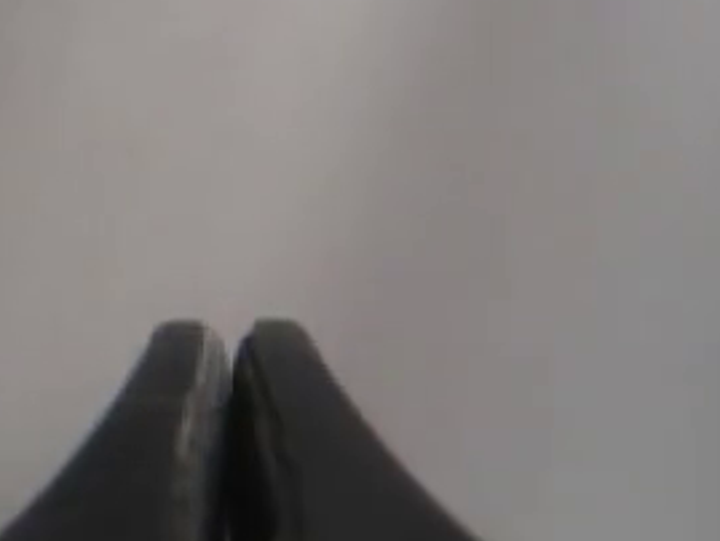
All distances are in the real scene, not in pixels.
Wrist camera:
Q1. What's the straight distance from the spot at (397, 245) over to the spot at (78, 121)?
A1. 16.5 cm

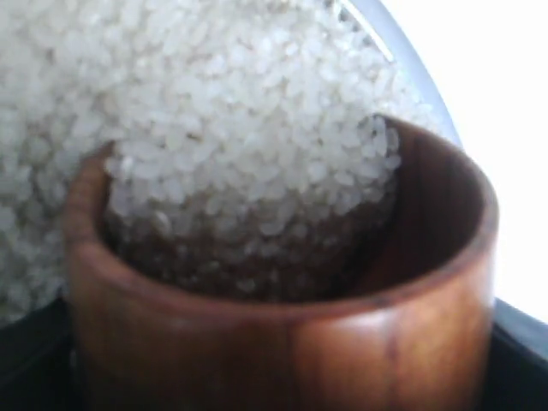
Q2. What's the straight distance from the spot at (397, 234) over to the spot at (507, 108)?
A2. 7.8 cm

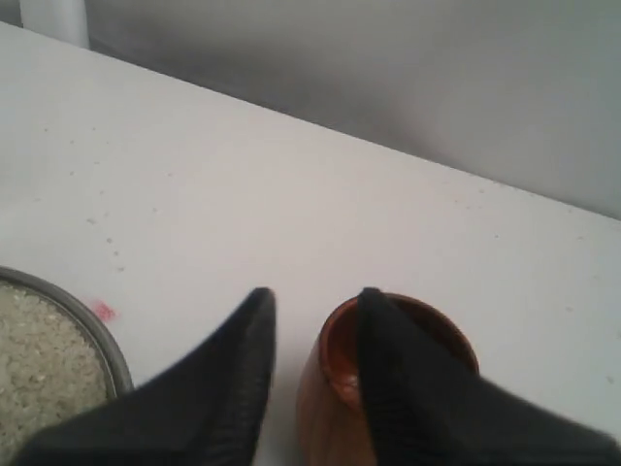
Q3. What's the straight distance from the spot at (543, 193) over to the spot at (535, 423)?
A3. 45.9 cm

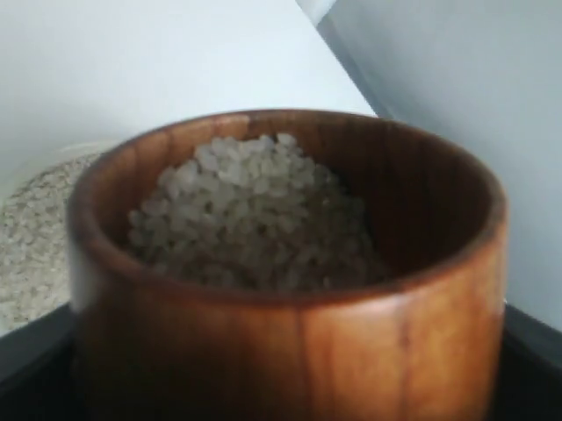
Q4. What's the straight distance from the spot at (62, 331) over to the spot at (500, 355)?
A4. 7.8 cm

